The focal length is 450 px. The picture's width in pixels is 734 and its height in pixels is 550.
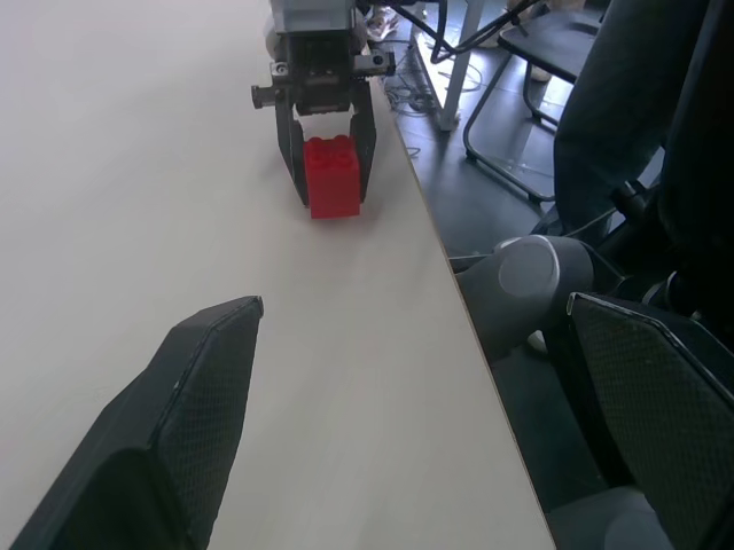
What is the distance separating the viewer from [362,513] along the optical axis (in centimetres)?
17.6

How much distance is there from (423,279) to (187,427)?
19.8 cm

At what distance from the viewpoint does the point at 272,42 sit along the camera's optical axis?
0.264 meters

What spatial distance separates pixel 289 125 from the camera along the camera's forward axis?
10.34 inches

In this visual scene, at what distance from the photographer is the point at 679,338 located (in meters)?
0.070

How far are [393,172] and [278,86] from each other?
0.089m

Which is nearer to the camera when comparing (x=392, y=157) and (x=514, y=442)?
(x=514, y=442)

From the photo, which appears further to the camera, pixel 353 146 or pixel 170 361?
pixel 353 146

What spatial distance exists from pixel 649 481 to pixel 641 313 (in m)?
0.028

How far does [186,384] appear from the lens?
64mm

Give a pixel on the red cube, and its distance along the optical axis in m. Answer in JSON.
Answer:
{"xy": [332, 177], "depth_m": 0.255}

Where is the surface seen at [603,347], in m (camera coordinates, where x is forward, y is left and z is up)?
(0.087, -0.046, -0.014)

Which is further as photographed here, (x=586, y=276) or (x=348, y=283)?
(x=586, y=276)

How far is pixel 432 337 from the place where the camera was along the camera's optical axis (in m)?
0.231

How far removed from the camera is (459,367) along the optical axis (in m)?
0.222

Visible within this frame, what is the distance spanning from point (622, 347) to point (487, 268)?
1.341 feet

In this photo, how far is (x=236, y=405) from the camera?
0.082 m

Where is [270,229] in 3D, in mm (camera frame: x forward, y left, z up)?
(266, 56, 28)
